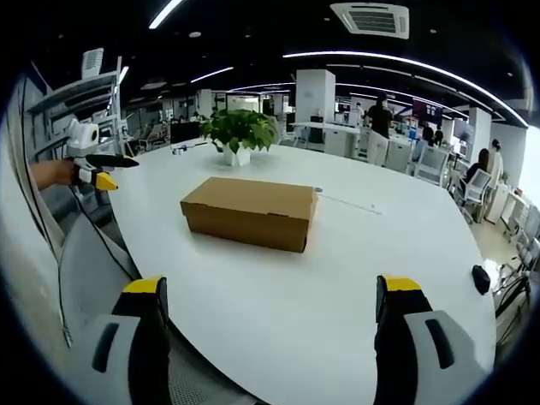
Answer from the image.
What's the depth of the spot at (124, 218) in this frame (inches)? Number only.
18.7
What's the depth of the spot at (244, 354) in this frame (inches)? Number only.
7.5
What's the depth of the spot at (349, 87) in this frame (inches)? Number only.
203.7
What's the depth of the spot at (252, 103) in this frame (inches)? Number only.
233.5
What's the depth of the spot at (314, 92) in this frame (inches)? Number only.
189.7
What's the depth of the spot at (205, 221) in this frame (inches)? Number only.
15.8
